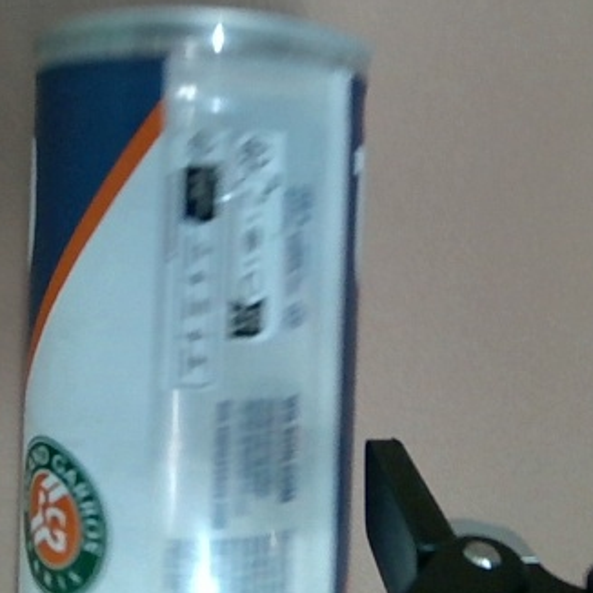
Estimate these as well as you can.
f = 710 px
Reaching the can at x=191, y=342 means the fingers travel eight millimetres right, forty millimetres up and thirty-nine millimetres back.
